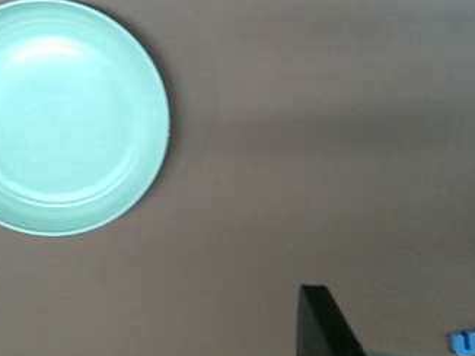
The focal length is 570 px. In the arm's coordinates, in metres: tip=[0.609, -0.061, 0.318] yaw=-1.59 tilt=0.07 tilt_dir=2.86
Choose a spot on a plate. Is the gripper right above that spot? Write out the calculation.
Plate: at (48, 117)
Spot straight below the gripper: (163, 118)
Gap right in the picture ~ -0.099 m
Gap up in the picture ~ -0.002 m
Picture right, in the arm's axes = (cos(yaw), sin(yaw)) = (cos(-1.59), sin(-1.59)) = (-0.019, -1.000)
Picture up, in the arm's axes = (-sin(yaw), cos(yaw)) = (1.000, -0.019)
Move = gap right * picture right + gap up * picture up = -0.099 * (-0.019, -1.000) + (-0.002) * (1.000, -0.019) = (0.000, 0.099) m
Goal = tip + move = (0.609, -0.061) + (0.000, 0.099) = (0.609, 0.038) m
Length of the move = sqrt(0.000**2 + 0.099**2) = 0.099 m
Lined up (within 0.02 m)? 0.099 >= 0.02, so no
